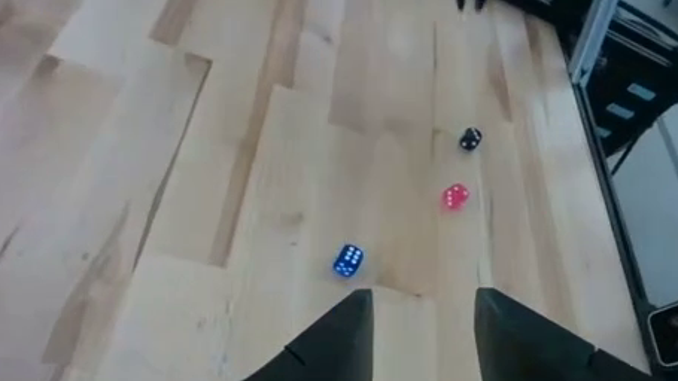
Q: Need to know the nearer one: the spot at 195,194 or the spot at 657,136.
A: The spot at 195,194
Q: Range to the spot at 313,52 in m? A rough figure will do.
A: Approximately 0.40 m
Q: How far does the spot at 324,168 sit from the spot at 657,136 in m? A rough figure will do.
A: Approximately 2.47 m
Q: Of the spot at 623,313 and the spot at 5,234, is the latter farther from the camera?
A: No
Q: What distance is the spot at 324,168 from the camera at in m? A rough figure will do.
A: Approximately 0.33 m
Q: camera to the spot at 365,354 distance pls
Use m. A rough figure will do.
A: Approximately 0.08 m
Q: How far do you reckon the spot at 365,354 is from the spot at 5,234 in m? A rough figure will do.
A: Approximately 0.23 m
